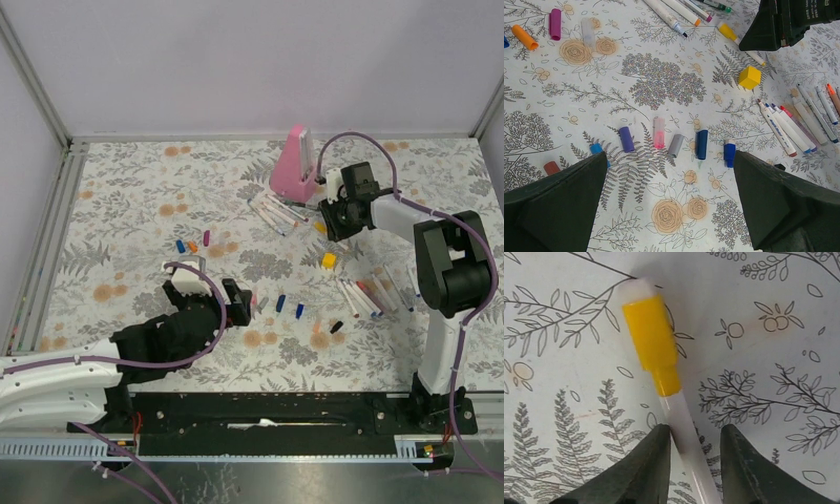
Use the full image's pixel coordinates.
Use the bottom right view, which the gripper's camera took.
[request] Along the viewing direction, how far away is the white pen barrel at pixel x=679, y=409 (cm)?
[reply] Maybe 14.6 cm.
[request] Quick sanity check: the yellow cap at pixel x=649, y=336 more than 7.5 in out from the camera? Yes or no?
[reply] no
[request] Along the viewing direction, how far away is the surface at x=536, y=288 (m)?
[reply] Its depth is about 0.143 m.
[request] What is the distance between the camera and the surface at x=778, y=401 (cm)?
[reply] It's 14.5 cm away.
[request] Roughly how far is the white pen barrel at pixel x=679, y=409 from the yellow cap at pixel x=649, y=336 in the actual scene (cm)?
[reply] It comes to 3.1 cm.
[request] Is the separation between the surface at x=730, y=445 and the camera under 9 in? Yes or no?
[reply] yes
